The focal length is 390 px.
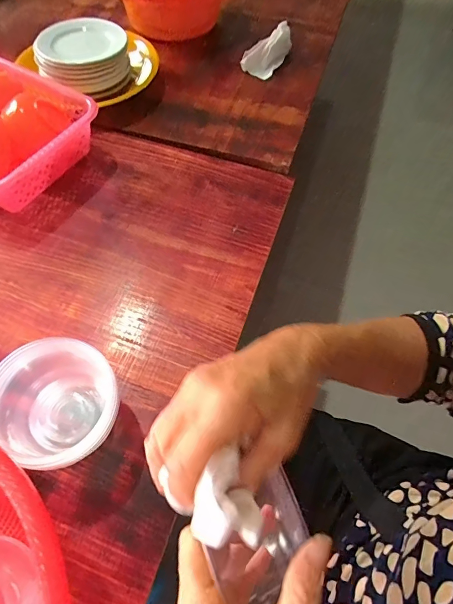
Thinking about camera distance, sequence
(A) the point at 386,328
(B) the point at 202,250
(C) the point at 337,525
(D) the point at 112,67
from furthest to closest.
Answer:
1. (D) the point at 112,67
2. (B) the point at 202,250
3. (C) the point at 337,525
4. (A) the point at 386,328

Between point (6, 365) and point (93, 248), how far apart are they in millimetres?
216

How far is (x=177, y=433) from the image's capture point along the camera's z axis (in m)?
0.212

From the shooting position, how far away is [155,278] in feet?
1.669

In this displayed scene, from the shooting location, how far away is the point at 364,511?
0.392 metres

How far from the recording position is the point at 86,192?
571 millimetres

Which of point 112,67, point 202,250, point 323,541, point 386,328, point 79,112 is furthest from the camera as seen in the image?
point 112,67

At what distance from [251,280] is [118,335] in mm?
181

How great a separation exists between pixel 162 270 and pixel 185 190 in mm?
147

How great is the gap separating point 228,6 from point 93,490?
35.71 inches

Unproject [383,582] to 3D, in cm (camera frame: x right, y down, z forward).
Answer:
(12.2, 21.9, 30.2)

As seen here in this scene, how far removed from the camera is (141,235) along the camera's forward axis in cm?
53.5

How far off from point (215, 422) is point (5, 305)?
0.392 meters

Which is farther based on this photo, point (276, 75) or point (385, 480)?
point (276, 75)

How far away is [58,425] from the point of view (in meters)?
0.399

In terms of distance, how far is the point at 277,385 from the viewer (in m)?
0.219

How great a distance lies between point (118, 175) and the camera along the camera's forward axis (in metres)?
0.592

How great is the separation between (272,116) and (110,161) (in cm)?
28.1

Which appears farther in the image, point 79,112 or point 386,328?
point 79,112

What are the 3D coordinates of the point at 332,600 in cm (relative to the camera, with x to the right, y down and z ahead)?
(9.7, 27.2, 35.1)

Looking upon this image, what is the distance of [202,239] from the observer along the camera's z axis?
542 mm

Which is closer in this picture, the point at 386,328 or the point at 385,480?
the point at 386,328

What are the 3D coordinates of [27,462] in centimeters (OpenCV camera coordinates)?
(-16.8, 13.6, 32.2)
